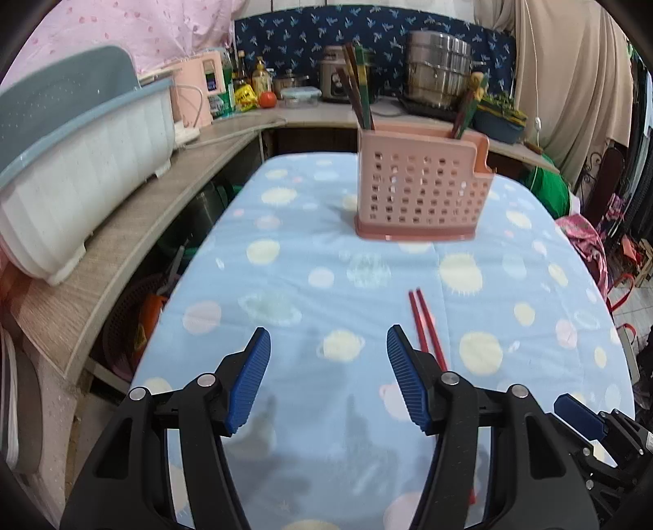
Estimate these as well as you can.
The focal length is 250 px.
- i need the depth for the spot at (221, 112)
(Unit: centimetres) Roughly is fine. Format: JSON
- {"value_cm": 71}
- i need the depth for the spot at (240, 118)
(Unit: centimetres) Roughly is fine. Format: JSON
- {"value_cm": 65}
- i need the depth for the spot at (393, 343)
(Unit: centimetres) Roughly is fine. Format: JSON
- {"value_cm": 11}
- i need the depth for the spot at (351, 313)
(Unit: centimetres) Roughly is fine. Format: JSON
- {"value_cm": 26}
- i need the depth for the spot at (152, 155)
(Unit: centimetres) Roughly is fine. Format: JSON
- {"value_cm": 32}
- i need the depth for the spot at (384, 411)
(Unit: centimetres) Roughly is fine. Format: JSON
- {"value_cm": 18}
